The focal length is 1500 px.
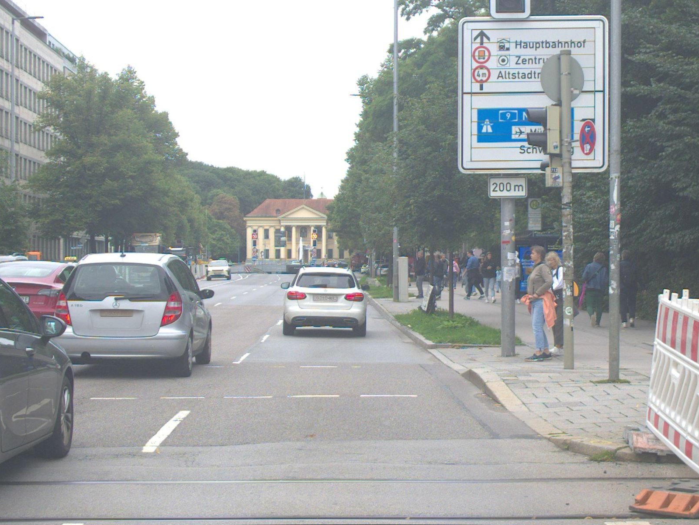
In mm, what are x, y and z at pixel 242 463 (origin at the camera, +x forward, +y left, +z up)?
(10903, 776, -1452)

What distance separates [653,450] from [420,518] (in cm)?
257

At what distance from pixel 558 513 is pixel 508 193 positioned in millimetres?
15135

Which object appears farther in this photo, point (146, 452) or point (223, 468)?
point (146, 452)

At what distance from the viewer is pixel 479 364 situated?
22308mm

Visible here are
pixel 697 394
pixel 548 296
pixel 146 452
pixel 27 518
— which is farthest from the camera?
pixel 548 296

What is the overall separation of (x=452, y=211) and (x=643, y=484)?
80.6 feet

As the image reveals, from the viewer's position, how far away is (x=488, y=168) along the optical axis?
2342 centimetres

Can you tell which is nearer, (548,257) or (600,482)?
(600,482)

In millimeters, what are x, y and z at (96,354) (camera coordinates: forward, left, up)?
(17879, 3019, -1084)

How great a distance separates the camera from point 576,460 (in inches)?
429

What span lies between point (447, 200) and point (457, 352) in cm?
997

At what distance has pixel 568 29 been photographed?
2326 cm

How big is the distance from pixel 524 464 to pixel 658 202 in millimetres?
24239

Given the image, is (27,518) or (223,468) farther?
(223,468)

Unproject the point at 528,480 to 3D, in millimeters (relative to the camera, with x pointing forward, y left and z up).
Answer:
(10068, -1205, -1454)

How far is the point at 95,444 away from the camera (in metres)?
11.8

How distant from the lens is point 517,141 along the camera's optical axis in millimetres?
23352

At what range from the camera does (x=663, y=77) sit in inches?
1212

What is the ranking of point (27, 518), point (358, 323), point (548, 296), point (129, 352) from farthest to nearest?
point (358, 323), point (548, 296), point (129, 352), point (27, 518)

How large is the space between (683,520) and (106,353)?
10700mm

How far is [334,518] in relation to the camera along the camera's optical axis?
851cm

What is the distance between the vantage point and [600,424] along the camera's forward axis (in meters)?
12.9
